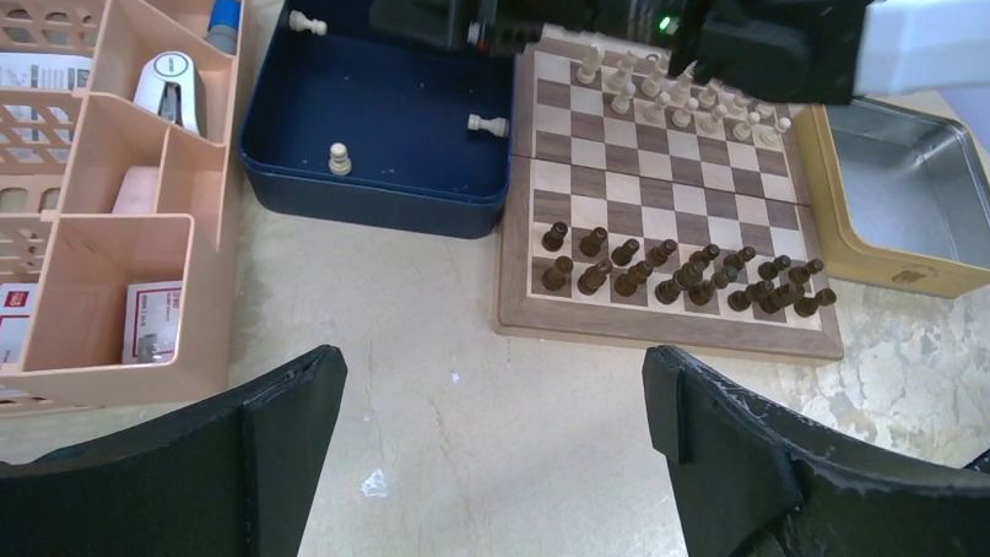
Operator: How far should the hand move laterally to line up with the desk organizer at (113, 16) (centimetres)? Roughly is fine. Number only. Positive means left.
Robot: 25
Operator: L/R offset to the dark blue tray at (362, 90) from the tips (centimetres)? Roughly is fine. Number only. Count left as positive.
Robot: 13
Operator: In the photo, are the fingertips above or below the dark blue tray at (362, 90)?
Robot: below
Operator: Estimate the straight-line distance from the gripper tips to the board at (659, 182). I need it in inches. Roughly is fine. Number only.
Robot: 14
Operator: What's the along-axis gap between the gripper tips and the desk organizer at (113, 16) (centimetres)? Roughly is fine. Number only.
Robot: 25
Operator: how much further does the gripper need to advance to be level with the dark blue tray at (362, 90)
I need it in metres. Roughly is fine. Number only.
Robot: 0.33
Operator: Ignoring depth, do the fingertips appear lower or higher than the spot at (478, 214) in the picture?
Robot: lower
